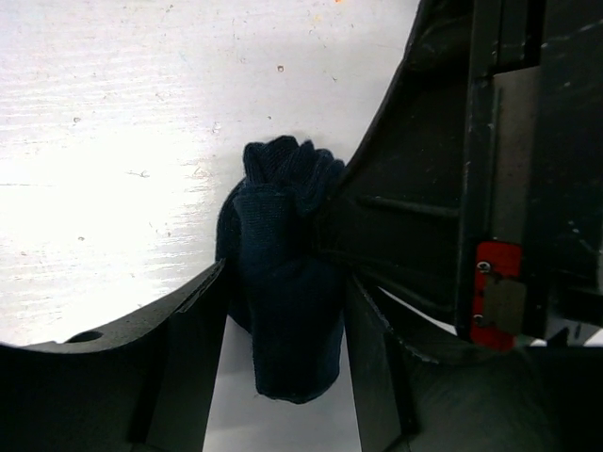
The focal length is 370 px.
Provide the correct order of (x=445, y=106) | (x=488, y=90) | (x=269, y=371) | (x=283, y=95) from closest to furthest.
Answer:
1. (x=488, y=90)
2. (x=445, y=106)
3. (x=269, y=371)
4. (x=283, y=95)

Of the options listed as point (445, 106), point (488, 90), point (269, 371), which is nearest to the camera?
point (488, 90)

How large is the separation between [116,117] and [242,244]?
77mm

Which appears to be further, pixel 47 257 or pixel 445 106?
pixel 47 257

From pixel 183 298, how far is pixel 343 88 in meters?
0.120

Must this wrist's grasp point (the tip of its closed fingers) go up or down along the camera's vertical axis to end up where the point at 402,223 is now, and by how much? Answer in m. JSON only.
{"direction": "up", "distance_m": 0.019}

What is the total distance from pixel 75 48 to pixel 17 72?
0.080 ft

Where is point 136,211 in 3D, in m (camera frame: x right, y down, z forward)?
(-0.069, -0.007, 0.154)

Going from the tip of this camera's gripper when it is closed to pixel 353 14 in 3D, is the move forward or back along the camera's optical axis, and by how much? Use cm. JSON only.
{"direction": "forward", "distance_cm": 2.2}

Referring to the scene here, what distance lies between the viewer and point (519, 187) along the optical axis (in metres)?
0.060

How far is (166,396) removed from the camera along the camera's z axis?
81 millimetres

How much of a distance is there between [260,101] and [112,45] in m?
0.065

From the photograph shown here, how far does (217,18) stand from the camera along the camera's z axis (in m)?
0.160

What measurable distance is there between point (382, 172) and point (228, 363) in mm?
106

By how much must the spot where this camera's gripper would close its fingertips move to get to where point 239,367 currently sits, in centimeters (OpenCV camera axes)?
(-2.0, 4.3, 1.1)

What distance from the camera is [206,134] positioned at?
0.159m

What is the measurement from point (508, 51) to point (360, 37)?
121mm

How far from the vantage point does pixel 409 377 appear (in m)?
0.058

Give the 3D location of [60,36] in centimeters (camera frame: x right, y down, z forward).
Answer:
(-9.8, -7.8, 14.9)

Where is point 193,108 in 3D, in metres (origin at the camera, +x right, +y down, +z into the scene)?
(-0.046, -0.052, 0.158)

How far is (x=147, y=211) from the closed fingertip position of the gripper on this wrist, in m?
0.064

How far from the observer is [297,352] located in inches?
5.44

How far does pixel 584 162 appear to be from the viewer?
52mm

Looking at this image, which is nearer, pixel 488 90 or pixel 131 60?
pixel 488 90

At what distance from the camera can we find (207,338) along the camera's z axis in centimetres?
11.5

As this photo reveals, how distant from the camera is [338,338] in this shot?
148mm

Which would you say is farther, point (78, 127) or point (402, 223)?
point (78, 127)
